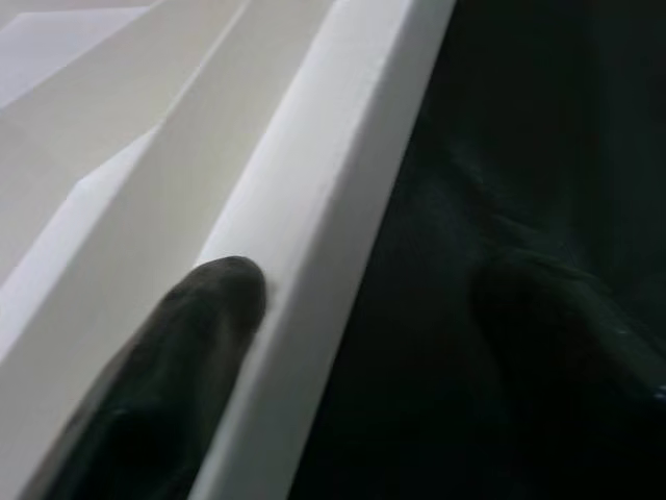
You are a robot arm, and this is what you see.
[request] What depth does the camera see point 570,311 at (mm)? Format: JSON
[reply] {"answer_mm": 67}
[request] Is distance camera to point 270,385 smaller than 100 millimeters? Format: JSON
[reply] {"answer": true}
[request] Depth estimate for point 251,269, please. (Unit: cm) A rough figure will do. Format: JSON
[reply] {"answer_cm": 9}
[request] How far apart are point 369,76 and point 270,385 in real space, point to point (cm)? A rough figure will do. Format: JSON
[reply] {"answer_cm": 8}
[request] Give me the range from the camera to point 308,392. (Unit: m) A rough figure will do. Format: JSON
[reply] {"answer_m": 0.09}
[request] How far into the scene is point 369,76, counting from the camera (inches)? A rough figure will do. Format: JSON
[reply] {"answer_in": 5}
